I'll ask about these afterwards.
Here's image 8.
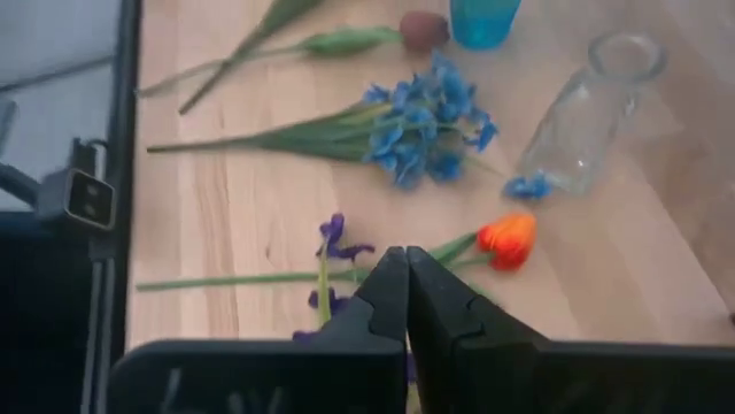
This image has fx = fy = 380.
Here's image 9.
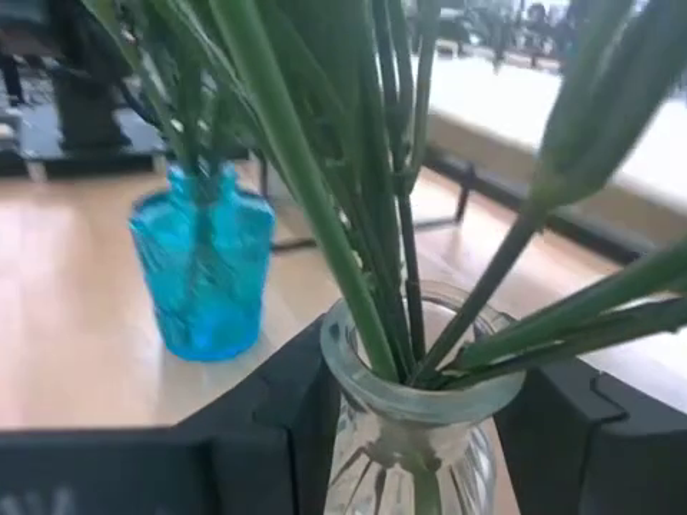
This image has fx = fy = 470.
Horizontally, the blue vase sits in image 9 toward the left.
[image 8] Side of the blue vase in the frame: right.
